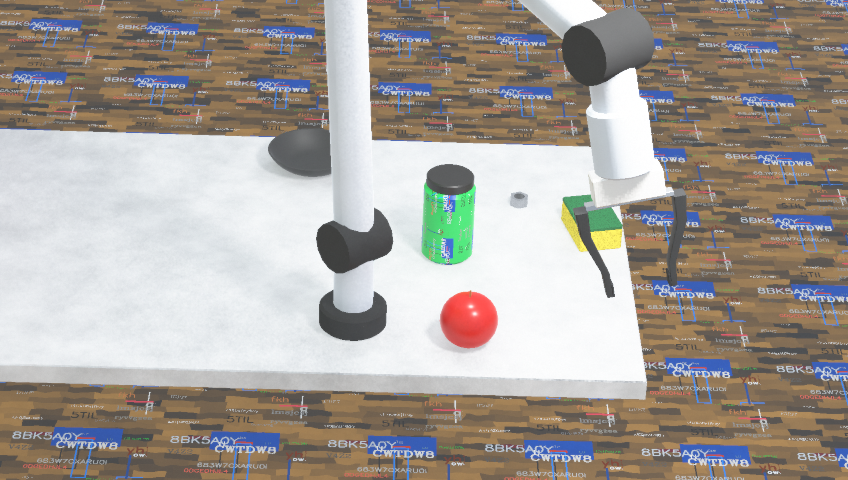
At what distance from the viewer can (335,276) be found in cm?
312.9

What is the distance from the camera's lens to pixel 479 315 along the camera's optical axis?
309.6 centimetres

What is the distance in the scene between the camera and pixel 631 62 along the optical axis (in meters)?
2.569

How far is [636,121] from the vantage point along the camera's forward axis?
2.587m

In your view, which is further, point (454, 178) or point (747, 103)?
point (747, 103)

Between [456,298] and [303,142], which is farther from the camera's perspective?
[303,142]

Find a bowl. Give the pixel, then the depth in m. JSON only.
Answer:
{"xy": [303, 152], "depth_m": 3.589}

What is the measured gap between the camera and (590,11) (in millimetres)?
2582

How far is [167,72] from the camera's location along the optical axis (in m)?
5.586

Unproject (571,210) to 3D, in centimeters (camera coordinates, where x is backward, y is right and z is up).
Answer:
(-339.4, 21.7, 4.3)

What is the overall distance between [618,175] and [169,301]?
85.1 centimetres

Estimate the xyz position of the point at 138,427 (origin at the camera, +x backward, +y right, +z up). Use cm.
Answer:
(-431.9, -53.5, -35.2)

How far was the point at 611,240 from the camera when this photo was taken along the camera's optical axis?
11.053 feet

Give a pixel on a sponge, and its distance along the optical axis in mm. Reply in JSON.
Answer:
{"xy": [599, 221], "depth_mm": 3369}

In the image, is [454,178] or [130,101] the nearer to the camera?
[454,178]

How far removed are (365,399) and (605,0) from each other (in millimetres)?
1953

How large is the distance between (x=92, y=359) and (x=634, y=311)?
757 mm

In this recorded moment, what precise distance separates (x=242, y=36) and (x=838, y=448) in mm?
2095

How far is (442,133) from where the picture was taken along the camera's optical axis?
5.368 meters
